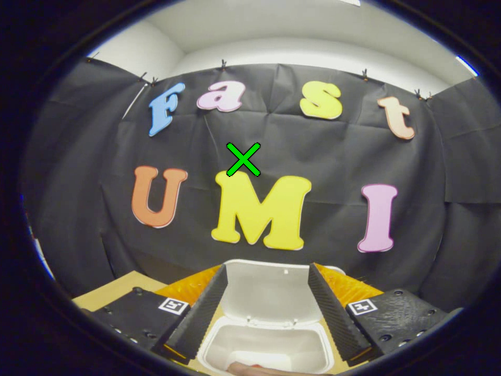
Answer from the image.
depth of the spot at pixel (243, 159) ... 62.6 cm
